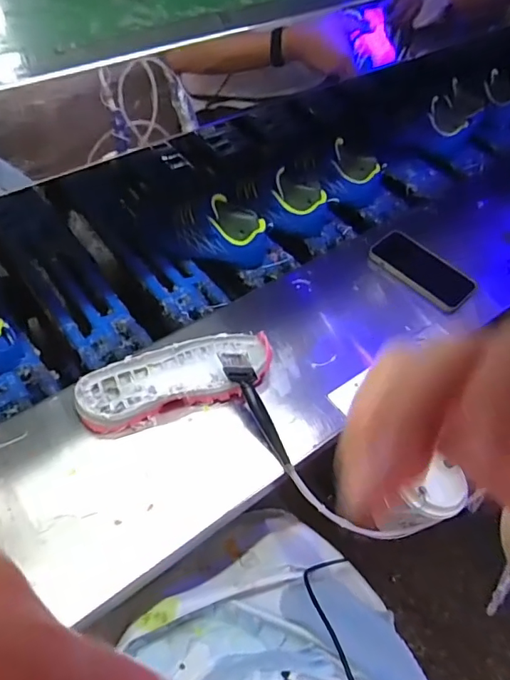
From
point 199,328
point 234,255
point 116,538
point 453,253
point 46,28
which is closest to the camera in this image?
point 46,28

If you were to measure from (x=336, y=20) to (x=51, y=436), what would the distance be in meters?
0.901

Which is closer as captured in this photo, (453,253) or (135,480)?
(135,480)

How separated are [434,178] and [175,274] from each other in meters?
0.575

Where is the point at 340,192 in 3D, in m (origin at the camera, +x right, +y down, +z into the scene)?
(0.155, -0.268, 0.910)

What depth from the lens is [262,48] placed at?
35.60 inches

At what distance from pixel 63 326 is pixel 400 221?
2.055 feet

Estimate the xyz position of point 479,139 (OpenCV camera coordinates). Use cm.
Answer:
(49.0, -43.9, 109.9)

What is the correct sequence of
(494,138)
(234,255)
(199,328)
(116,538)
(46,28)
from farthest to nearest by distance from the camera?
(494,138) → (234,255) → (199,328) → (116,538) → (46,28)

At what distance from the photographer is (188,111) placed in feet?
2.850

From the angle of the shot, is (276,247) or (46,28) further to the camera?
(276,247)

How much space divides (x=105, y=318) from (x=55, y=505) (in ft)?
0.957

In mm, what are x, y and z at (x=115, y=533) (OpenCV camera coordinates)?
(-146, 203, 512)

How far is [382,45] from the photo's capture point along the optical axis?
0.935m

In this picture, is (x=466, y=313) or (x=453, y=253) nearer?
(x=466, y=313)

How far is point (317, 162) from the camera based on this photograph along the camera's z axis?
0.891m

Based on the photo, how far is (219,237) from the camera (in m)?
0.772

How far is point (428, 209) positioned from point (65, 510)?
0.752 metres

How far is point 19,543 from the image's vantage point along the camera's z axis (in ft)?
1.627

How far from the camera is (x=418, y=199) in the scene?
3.225ft

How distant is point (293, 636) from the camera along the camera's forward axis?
54.6cm

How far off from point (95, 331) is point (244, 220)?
282 millimetres

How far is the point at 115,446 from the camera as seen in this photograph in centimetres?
58.3
